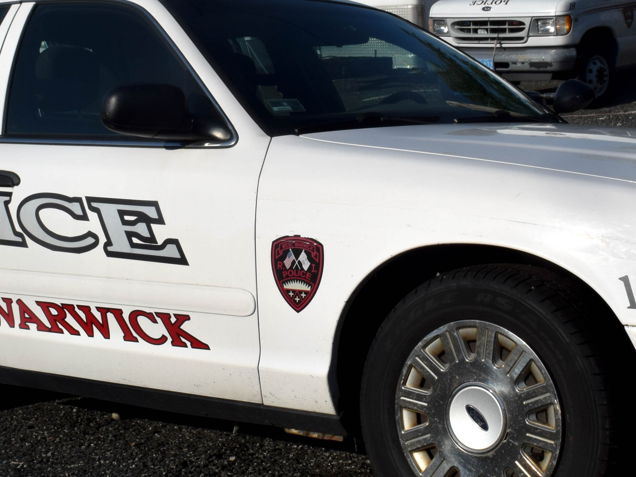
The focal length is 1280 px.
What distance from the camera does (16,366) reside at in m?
4.20

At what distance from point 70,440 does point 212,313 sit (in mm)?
1135

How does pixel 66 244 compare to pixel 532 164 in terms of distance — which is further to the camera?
pixel 66 244

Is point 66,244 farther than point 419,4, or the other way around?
point 419,4

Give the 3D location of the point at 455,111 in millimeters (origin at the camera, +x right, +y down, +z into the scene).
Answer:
(445, -412, 4133)

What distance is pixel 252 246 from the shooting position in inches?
141

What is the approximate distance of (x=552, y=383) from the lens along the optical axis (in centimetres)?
314

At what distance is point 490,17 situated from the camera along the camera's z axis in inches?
566

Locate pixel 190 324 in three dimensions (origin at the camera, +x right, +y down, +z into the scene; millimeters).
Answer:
(-368, 249, 3744)

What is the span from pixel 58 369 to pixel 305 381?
0.95 meters

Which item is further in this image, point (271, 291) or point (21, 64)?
point (21, 64)

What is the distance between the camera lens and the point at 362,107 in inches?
157

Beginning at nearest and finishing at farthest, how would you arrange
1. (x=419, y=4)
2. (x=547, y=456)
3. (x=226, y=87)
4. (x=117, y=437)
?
(x=547, y=456)
(x=226, y=87)
(x=117, y=437)
(x=419, y=4)

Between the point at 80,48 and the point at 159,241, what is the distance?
863mm

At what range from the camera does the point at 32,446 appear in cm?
449

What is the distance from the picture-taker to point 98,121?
161 inches

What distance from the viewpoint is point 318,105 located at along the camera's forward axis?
155 inches

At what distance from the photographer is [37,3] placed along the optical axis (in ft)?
14.4

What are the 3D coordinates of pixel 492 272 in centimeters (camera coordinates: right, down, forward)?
(44, 9, 324)

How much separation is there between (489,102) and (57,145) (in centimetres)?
144

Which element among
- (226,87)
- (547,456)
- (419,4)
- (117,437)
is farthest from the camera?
(419,4)

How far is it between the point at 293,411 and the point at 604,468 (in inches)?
36.9

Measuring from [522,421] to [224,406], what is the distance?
0.96 meters
